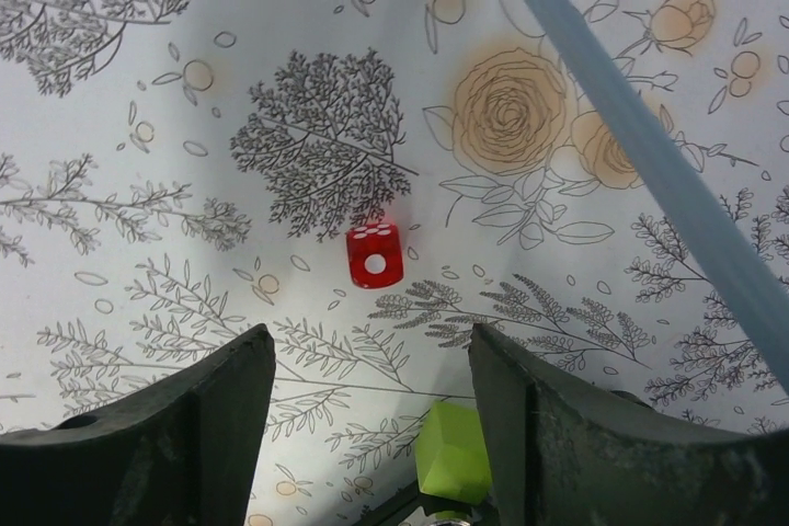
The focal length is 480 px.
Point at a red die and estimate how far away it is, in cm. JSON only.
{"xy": [373, 240], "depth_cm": 15.1}
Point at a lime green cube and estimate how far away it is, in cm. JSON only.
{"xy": [454, 470], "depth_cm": 17.2}
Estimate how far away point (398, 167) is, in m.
0.157
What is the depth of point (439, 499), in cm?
17.8
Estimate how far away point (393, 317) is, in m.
0.177
